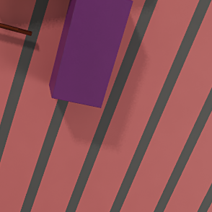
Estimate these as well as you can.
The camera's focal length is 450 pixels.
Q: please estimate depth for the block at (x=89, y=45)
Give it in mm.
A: Close to 300 mm.
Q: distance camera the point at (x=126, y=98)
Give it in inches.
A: Depth: 13.8 in.
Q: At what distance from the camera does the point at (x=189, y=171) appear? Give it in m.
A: Looks like 0.384 m.
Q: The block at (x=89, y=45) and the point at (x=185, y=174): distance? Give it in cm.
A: I'd say 15.0 cm.
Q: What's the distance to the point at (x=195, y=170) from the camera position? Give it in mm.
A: Estimated at 385 mm.
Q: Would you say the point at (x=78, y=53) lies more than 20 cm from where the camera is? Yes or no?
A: yes
